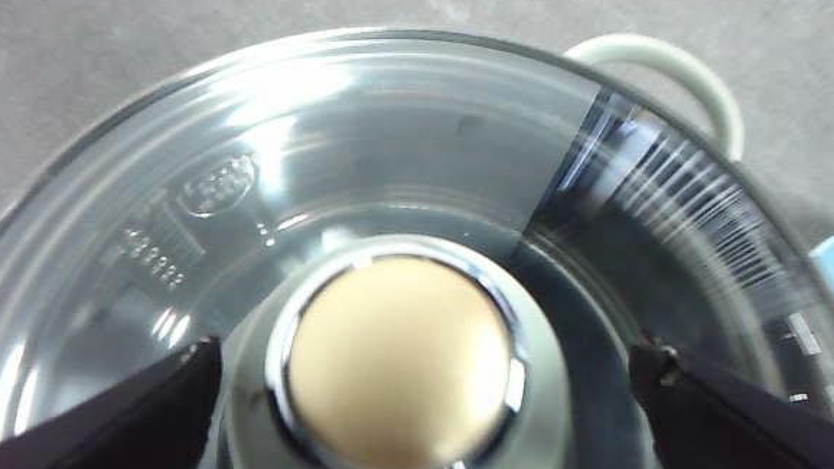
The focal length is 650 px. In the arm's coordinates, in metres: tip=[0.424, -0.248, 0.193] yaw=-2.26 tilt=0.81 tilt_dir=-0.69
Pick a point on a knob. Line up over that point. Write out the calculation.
Knob: pixel (406, 364)
Where the gripper would land: (428, 353)
Offset right in the picture: about -0.004 m
Offset up in the picture: about -0.005 m
Picture right, in the arm's axes = (cos(yaw), sin(yaw)) = (cos(-2.26), sin(-2.26)) = (-0.636, -0.772)
Picture up, in the arm's axes = (-sin(yaw), cos(yaw)) = (0.772, -0.636)
Move = offset right * picture right + offset up * picture up = -0.004 * (-0.636, -0.772) + (-0.005) * (0.772, -0.636) = (-0.001, 0.006) m
New position = tip + move = (0.424, -0.248) + (-0.001, 0.006) = (0.423, -0.242) m
Distance to move = sqrt((-0.001)^2 + 0.006^2) = 0.006 m
Lined up already (within 0.02 m)? 0.006 < 0.02, so yes
